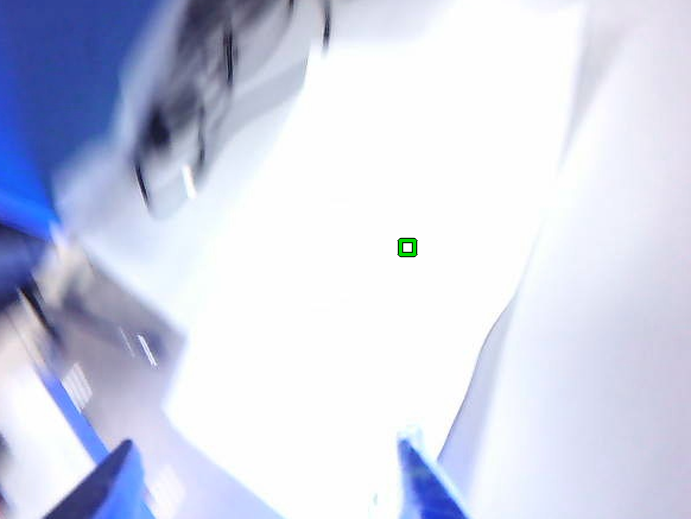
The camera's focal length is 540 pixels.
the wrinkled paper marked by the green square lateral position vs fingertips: 2.1 inches to the right.
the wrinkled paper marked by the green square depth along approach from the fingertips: 7.4 inches.
